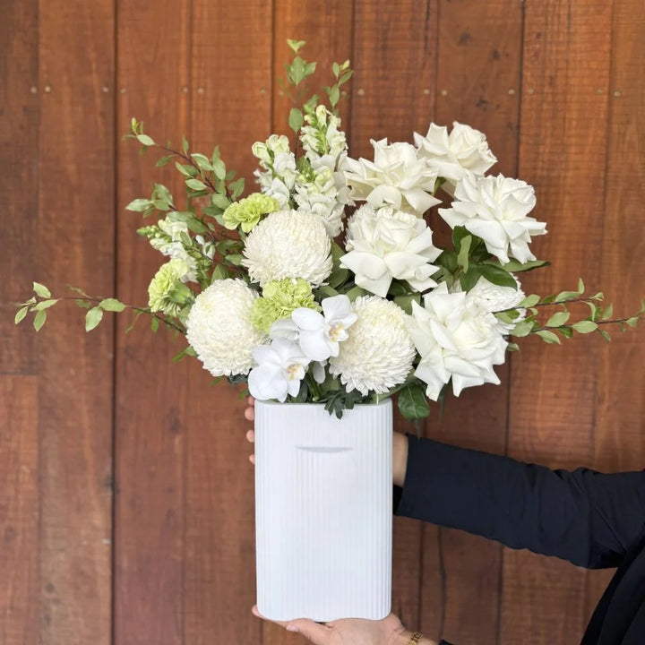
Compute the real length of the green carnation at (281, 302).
approx. 7.0 centimeters
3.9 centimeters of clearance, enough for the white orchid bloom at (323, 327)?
no
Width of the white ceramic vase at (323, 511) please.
approx. 15.7 centimeters
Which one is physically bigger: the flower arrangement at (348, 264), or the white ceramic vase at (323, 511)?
the flower arrangement
